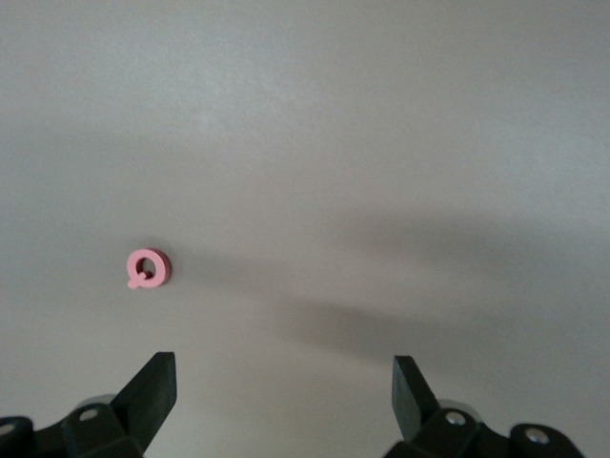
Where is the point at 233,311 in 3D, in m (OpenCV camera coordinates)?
(-0.060, 0.063, 0.297)

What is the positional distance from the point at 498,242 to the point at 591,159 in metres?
0.080

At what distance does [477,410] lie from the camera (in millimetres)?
292

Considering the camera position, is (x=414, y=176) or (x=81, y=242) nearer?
(x=414, y=176)

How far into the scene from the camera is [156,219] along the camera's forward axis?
29.0 cm

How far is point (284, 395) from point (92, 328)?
0.174m

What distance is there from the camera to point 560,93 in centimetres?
24.1

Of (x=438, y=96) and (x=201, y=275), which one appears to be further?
(x=201, y=275)

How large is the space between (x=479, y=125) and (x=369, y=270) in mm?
127

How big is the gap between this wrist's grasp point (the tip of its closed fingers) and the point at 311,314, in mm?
127

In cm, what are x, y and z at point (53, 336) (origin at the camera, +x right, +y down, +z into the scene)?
(-22.3, 9.0, 32.1)

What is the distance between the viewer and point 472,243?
266 millimetres

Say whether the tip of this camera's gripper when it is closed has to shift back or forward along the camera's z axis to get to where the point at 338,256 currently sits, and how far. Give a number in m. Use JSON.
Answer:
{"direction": "forward", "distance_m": 0.115}

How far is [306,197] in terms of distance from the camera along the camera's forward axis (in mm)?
273

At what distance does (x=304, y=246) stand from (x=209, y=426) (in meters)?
0.185

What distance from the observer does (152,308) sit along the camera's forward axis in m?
0.305

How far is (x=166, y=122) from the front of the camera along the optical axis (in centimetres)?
27.4

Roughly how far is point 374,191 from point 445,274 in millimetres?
82

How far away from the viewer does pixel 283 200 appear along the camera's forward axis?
0.275 meters

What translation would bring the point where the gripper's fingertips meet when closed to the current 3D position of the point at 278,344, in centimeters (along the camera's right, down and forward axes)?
(-1.3, 2.8, 13.4)

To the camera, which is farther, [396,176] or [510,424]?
[510,424]

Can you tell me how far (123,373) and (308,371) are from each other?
6.42 inches

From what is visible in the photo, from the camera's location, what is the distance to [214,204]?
28.2 centimetres

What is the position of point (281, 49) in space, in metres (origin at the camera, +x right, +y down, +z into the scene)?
(-0.018, -0.127, 0.255)

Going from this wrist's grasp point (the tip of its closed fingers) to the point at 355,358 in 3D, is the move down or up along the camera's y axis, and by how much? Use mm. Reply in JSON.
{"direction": "down", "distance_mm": 37}
